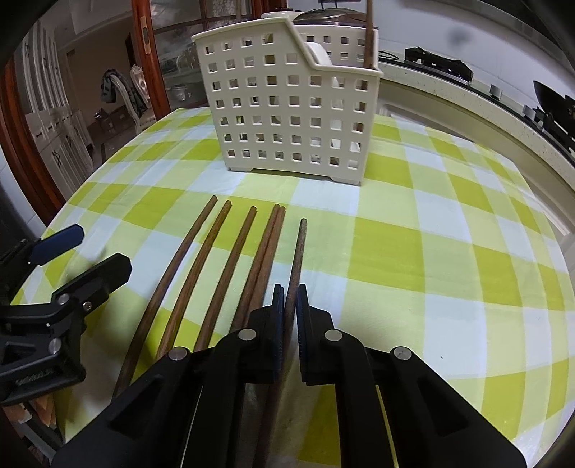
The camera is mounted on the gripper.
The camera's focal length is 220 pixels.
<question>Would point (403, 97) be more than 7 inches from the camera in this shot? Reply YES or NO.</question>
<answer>YES</answer>
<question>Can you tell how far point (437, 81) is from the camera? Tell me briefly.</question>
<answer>11.1 inches, roughly.</answer>
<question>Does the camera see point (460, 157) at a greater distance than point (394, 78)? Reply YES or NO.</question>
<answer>NO</answer>
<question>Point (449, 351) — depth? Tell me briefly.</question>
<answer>Roughly 3.9 inches from the viewpoint.</answer>
